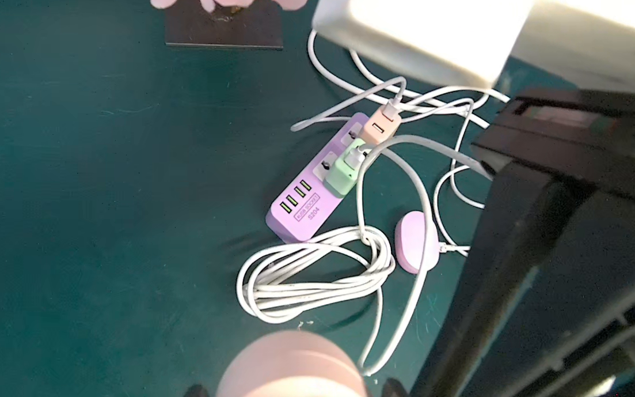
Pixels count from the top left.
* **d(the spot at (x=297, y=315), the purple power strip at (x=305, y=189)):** 11 cm.
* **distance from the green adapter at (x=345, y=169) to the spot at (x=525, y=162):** 25 cm.
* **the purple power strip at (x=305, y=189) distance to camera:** 38 cm.
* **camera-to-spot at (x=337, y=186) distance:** 38 cm.
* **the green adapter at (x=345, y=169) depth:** 36 cm.
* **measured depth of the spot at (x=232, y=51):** 45 cm.
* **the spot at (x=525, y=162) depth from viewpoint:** 12 cm.
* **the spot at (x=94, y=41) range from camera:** 41 cm.
